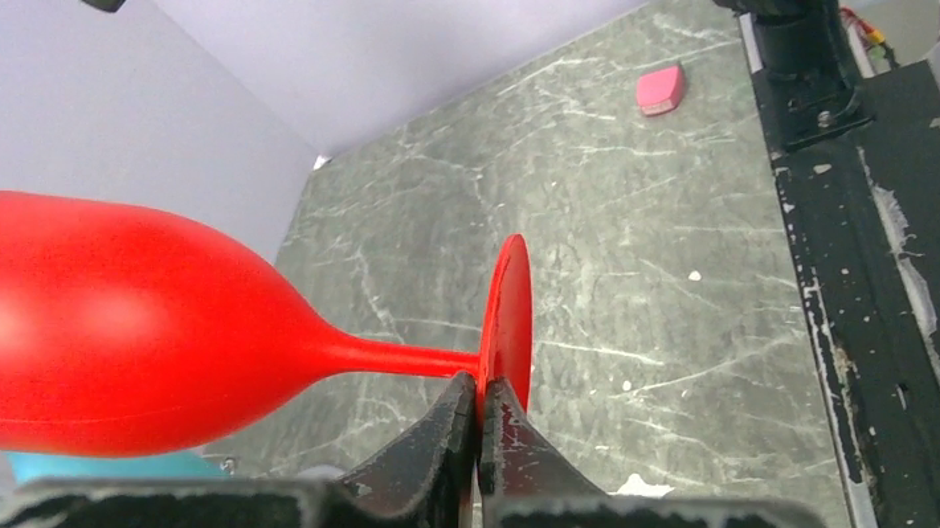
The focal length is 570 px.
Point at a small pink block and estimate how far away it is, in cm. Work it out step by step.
Position in the image: (659, 91)
Opposite edges: (637, 99), (684, 84)
Size in pixels = √((684 − 637)² + (99 − 84)²) = 49 px
Physical size ≈ 4.7 cm
Distance = focal length × physical size / size in pixels = 570 × 4.7 / 49 = 54.7 cm
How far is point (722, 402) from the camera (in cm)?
39.9
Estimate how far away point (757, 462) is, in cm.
36.8
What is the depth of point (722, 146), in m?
0.518
